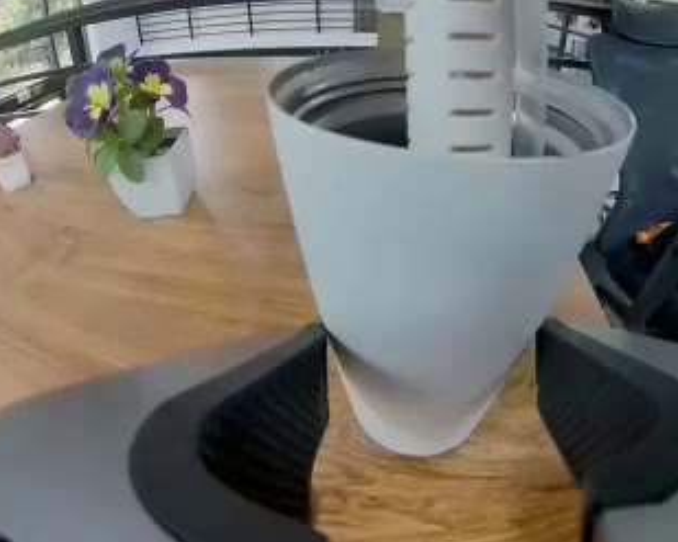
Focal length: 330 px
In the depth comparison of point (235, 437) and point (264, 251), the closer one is point (235, 437).
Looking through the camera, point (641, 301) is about 0.492 meters away.
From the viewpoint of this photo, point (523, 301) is 0.062 meters away.
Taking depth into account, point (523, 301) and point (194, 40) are 7.204 meters apart.
